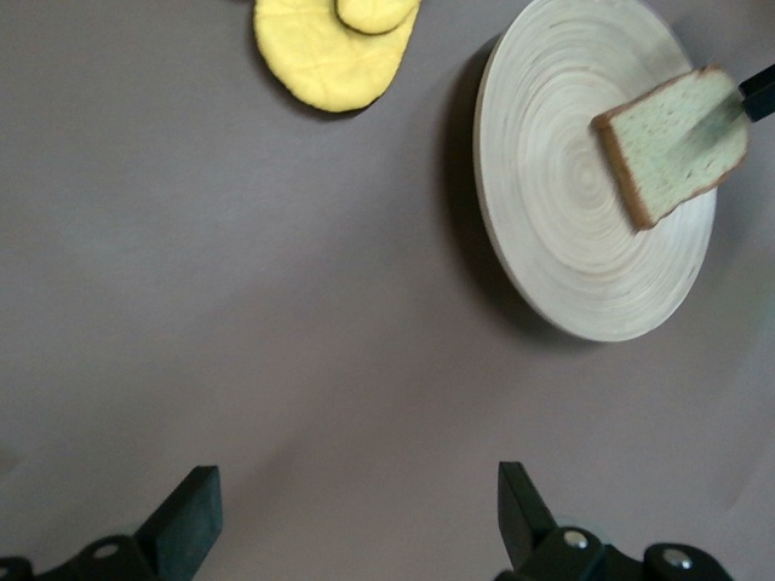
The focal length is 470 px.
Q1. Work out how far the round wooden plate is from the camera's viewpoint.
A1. It's roughly 399 mm from the lens.

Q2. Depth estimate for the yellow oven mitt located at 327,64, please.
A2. The depth is 309 mm.

